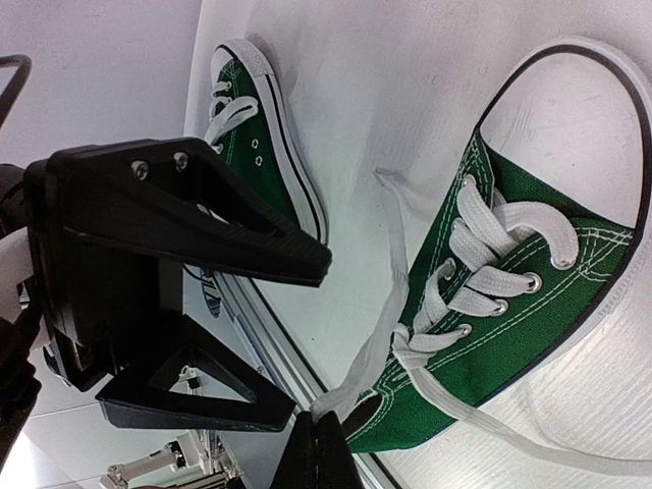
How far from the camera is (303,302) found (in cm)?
33.5

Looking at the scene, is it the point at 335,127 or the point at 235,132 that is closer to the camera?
the point at 335,127

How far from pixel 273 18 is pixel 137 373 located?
335mm

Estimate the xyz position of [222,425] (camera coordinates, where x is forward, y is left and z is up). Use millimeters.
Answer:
(118, 37, -69)

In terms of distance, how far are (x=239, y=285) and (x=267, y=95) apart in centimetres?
24.8

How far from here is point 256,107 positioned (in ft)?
0.917

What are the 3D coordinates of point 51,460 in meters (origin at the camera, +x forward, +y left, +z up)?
(1.461, 1.681, -1.361)

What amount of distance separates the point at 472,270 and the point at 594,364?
8.6 cm

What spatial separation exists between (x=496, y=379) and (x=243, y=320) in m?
0.357

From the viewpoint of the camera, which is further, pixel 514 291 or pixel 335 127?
pixel 335 127

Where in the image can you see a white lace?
(359, 379)

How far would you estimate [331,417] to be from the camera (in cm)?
8.5

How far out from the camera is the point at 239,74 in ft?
0.984

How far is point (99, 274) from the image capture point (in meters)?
0.106

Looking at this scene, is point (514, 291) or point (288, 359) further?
point (288, 359)

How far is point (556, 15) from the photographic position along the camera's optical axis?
11.1 centimetres

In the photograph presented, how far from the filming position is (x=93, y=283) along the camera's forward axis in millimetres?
104

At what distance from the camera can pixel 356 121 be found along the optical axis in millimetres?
237
